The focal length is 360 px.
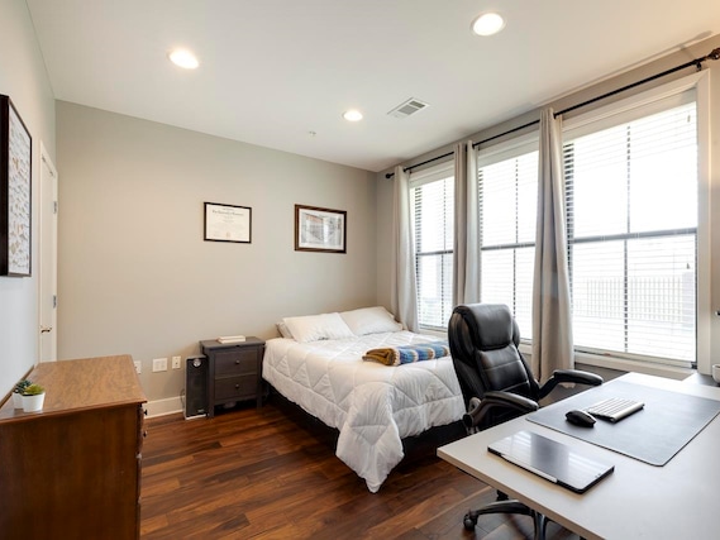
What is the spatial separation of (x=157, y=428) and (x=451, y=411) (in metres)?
2.50

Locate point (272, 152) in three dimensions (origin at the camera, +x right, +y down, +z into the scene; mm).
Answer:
(-975, -1327, 4155)

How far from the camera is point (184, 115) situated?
336cm

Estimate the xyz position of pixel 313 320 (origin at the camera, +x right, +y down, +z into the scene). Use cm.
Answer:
(-49, 54, 393)

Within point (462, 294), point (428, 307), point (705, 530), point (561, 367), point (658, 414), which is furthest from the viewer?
point (428, 307)

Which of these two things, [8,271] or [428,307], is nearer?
[8,271]

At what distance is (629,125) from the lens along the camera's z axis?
250cm

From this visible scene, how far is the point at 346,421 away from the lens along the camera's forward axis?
7.57 ft

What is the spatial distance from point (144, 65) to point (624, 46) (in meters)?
3.15

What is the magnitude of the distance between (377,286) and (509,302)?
2.00 m

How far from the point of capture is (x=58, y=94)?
3.03m

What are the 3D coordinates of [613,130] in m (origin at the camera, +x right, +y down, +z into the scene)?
(1.87, -1.02, 2.59)

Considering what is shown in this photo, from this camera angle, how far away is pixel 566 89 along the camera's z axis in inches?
107

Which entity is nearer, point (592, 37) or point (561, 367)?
point (592, 37)

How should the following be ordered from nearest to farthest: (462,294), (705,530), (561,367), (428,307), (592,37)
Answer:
(705,530)
(592,37)
(561,367)
(462,294)
(428,307)

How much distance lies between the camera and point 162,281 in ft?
11.6

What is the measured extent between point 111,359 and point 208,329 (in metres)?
1.41

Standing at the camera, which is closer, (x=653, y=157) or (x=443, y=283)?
(x=653, y=157)

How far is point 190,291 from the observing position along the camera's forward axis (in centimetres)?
368

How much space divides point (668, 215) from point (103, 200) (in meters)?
4.41

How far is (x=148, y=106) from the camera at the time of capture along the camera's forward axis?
3214 millimetres

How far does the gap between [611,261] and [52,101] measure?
4.48 meters

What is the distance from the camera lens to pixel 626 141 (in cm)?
252
